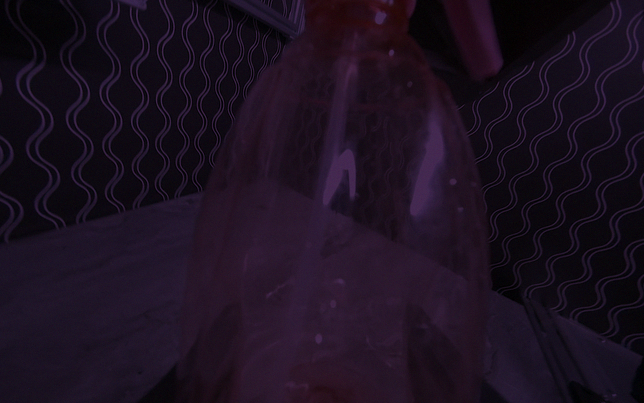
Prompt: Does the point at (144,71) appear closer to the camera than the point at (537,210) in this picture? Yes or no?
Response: Yes

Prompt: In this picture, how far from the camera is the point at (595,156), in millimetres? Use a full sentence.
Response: From where the picture was taken, the point at (595,156) is about 434 millimeters away.

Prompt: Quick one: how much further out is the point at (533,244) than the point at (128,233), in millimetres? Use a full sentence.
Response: Along the optical axis, the point at (533,244) is offset behind the point at (128,233) by 132 millimeters.

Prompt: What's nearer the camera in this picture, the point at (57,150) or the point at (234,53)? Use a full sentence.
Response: In this photo, of the point at (57,150) and the point at (234,53), the one closer to the camera is the point at (57,150).

